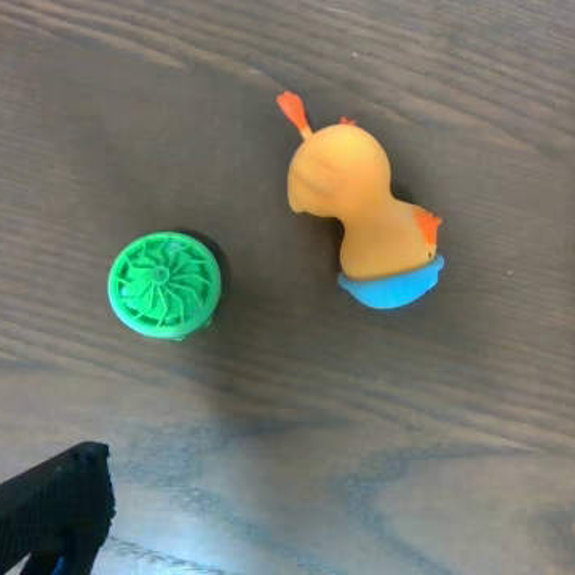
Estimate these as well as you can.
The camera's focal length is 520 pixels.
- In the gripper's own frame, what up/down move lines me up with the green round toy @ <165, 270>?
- 2.8 cm down
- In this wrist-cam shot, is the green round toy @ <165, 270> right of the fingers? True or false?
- false
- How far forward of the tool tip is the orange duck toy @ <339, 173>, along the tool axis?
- 17.9 cm
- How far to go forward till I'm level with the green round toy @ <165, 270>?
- 15.2 cm
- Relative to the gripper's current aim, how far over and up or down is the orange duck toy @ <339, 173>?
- 0.5 cm left / 1.1 cm up
